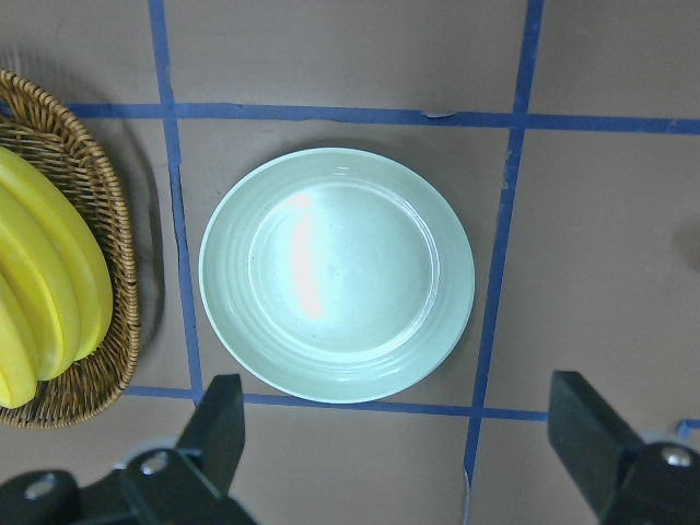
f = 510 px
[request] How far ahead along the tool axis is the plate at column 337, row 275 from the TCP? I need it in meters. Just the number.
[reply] 0.222
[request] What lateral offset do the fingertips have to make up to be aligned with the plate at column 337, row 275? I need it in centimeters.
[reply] 3.2 to the left
